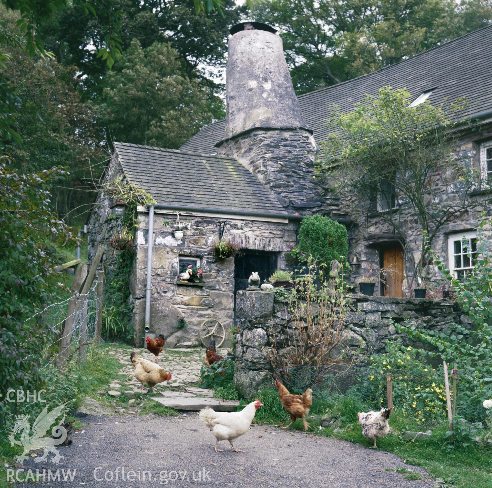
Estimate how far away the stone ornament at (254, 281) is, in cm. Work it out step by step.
Endpoints: (253, 271), (253, 290)
Real size: about 36.8 cm
Size in pixels = 290 - 271 = 19 px
Focal length: about 540 px
Distance from the camera = focal length * real size / size in pixels = 540 * 36.8 / 19 = 1045.9 cm
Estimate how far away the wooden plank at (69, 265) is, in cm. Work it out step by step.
Endpoints: (54, 270), (81, 261)
Real size: about 38.3 cm
Size in pixels = sqrt((81 - 54)^2 + (270 - 261)^2) = 28 px
Distance from the camera = focal length * real size / size in pixels = 540 * 38.3 / 28 = 738.6 cm
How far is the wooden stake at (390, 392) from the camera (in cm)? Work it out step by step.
Endpoints: (389, 375), (390, 408)
Real size: about 36.3 cm
Size in pixels = sqrt((390 - 389)^2 + (408 - 375)^2) = 33 px
Distance from the camera = focal length * real size / size in pixels = 540 * 36.3 / 33 = 594.0 cm
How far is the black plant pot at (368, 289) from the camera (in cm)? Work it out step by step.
Endpoints: (358, 284), (375, 284)
Real size: about 28.8 cm
Size in pixels = 375 - 358 = 17 px
Distance from the camera = focal length * real size / size in pixels = 540 * 28.8 / 17 = 914.8 cm
